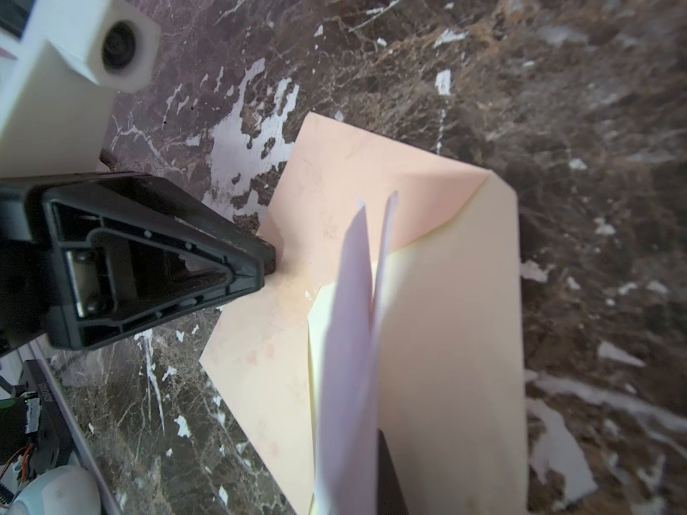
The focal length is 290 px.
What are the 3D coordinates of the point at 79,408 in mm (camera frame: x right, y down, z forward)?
(-263, 142, 311)

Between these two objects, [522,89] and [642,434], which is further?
[522,89]

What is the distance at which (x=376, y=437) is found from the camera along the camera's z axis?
84 millimetres

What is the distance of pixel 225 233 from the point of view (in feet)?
0.53

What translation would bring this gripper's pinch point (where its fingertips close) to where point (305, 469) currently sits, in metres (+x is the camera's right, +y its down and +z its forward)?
(-0.024, 0.041, 0.040)

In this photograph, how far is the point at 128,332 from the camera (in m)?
0.14

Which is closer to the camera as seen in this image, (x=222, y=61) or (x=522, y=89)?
(x=522, y=89)

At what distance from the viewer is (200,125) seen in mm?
244

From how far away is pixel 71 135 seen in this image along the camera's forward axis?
0.14 meters

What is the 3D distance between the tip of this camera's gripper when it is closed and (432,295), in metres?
0.05

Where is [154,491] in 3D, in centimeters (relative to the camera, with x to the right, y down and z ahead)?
(-12.9, 15.1, 20.9)

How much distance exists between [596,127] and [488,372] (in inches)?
3.25

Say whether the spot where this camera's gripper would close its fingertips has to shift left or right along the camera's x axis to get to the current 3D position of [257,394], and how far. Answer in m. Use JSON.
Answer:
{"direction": "left", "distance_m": 0.052}

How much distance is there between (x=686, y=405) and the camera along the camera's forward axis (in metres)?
0.07

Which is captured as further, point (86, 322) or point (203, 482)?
point (203, 482)

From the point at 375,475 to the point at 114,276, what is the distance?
13.1 cm

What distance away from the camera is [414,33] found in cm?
13.3

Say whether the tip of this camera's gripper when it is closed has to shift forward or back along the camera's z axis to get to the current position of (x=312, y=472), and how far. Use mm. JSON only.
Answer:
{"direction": "forward", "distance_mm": 37}

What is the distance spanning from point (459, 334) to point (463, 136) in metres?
0.07

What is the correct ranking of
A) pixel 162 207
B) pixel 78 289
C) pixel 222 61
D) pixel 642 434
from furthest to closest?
pixel 222 61 → pixel 162 207 → pixel 78 289 → pixel 642 434

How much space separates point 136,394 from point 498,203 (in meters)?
0.29

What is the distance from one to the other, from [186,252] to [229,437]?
0.10 m

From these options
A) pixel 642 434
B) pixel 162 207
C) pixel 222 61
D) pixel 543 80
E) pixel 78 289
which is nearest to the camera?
pixel 642 434

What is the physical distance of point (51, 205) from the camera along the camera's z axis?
11.5 cm

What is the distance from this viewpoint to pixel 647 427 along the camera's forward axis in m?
0.07

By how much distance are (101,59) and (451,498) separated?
0.20 m

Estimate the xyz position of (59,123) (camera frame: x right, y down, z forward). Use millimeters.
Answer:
(-118, -52, 131)
